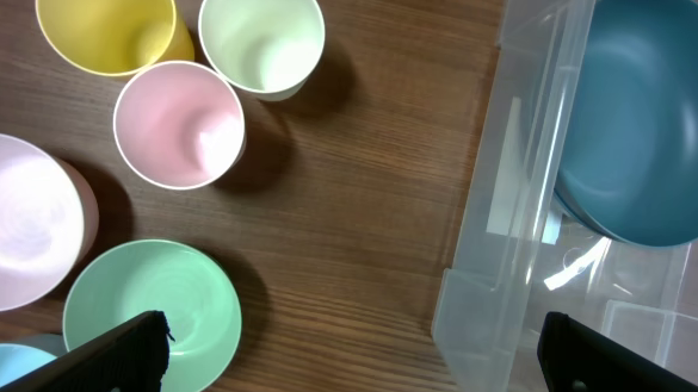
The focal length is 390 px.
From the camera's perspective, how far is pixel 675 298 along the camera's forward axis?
37.2cm

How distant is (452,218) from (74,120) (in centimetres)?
32.0

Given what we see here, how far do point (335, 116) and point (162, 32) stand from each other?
151 millimetres

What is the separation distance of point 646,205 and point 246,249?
0.358 m

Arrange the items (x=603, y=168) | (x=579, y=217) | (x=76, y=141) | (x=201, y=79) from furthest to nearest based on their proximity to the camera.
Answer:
(x=603, y=168) > (x=579, y=217) > (x=76, y=141) > (x=201, y=79)

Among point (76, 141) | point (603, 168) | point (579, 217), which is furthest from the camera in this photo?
point (603, 168)

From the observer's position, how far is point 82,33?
25.3cm

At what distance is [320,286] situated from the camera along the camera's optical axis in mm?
332

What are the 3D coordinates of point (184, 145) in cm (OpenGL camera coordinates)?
(-13.1, 4.0, -31.1)

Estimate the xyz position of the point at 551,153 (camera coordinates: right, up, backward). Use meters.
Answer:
(0.113, 0.024, -0.212)

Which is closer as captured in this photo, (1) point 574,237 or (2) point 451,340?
(2) point 451,340

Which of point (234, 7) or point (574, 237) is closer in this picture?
point (234, 7)

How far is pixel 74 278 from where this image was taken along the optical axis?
12.14 inches

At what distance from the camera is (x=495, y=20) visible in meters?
0.338

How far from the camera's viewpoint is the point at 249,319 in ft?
1.070

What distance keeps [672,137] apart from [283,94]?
352 mm

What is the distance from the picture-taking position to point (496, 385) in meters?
0.209

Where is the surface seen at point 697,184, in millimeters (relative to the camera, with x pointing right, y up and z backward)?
(305, 10, -329)

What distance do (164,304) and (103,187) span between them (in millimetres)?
105

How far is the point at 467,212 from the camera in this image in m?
0.343

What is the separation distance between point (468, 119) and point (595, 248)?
0.175 metres

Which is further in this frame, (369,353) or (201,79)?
(369,353)

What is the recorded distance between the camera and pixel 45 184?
299 millimetres
